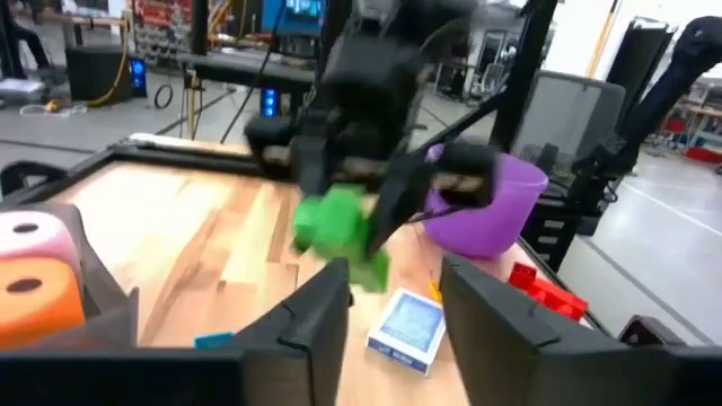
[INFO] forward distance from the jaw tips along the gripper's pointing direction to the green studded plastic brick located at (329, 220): 9.2 centimetres
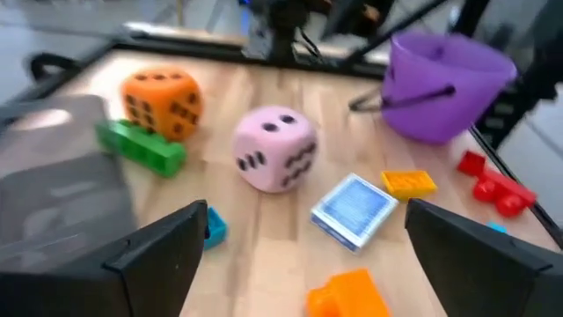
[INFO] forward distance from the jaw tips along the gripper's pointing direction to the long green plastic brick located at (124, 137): 24.7 centimetres
